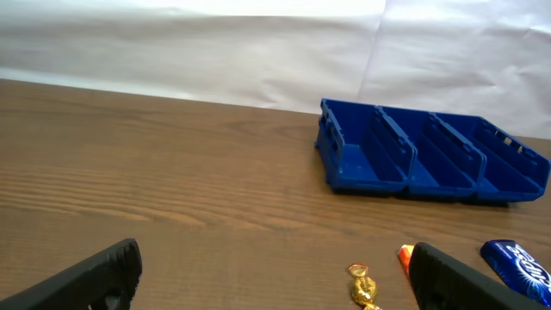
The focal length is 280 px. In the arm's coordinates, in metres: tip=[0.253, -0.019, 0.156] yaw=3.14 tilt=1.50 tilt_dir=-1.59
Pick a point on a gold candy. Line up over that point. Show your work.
Gold candy: pixel (364, 288)
Where the gripper would land: below the image
Gap right in the image ≈ 0.105 m
Gap up in the image ≈ 0.101 m
Image right, in the arm's axes = (cos(yaw), sin(yaw)) = (cos(3.14), sin(3.14)) = (-1.000, 0.002)
Image up, in the arm's axes = (-sin(yaw), cos(yaw)) = (-0.002, -1.000)
Move = gap right × image right + gap up × image up = 0.105 × (-1.000, 0.002) + 0.101 × (-0.002, -1.000) = (-0.105, -0.101) m
New position = tip + move = (0.253, -0.019) + (-0.105, -0.101) = (0.148, -0.120) m
Length of the move = √((-0.105)² + (-0.101)²) = 0.146 m
Lined up to begin with (within 0.02 m)? 0.146 ≥ 0.02, so no
